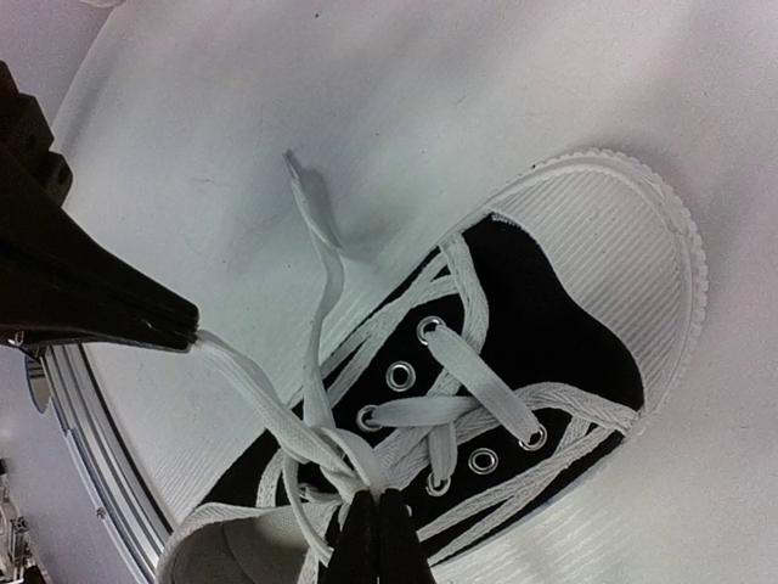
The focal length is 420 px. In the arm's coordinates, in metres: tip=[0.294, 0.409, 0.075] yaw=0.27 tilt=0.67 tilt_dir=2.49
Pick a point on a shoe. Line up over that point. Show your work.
Shoe: at (530, 343)
Where the gripper would land: (414, 480)
Gap right in the image ≈ 0.029 m
Gap up in the image ≈ 0.038 m
Image right, in the arm's axes = (cos(yaw), sin(yaw)) = (cos(0.27), sin(0.27)) = (0.964, 0.267)
Image up, in the arm's axes = (-sin(yaw), cos(yaw)) = (-0.267, 0.964)
Move = gap right * image right + gap up * image up = 0.029 * (0.964, 0.267) + 0.038 * (-0.267, 0.964) = (0.018, 0.044) m
New position = tip + move = (0.294, 0.409) + (0.018, 0.044) = (0.312, 0.453) m
Distance to move = sqrt(0.018^2 + 0.044^2) = 0.048 m
Lined up before the move (within 0.02 m)? 0.048 >= 0.02, so no
